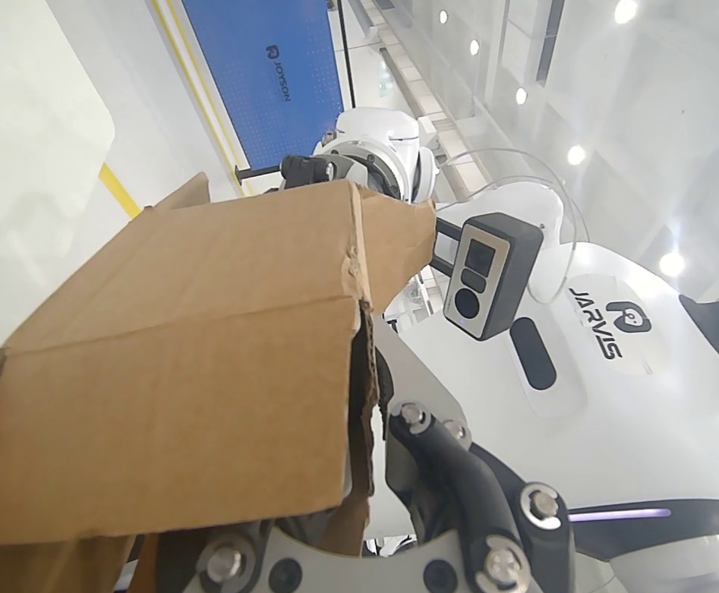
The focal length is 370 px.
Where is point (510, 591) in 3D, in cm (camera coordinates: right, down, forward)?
(2.3, 4.4, 4.9)

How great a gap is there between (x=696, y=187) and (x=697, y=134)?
20.37 inches

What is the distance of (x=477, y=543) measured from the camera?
0.055 m

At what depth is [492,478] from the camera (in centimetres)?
7.1

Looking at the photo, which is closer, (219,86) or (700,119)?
(219,86)

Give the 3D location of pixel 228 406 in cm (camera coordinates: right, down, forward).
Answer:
(-2.3, 2.0, 6.4)

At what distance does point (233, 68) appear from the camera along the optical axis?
271.7cm

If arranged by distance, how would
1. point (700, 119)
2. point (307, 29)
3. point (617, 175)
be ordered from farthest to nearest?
point (617, 175), point (700, 119), point (307, 29)

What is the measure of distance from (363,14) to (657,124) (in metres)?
4.943

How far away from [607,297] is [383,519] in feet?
0.962

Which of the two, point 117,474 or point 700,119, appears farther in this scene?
point 700,119

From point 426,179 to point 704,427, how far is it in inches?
11.39

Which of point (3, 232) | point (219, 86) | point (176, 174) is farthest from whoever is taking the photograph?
point (219, 86)

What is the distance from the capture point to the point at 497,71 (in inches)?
203.93

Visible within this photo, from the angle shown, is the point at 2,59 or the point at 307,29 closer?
the point at 2,59

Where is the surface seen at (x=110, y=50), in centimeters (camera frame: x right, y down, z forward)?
(-117.4, -116.2, 170.9)

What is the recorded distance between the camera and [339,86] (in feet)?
9.247

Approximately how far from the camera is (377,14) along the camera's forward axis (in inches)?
251.29

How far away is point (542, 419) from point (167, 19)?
10.234ft

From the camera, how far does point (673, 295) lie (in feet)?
1.025

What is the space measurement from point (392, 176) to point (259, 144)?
3.309 meters

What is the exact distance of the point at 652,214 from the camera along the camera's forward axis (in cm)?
406.7

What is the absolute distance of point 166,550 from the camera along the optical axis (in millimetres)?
62
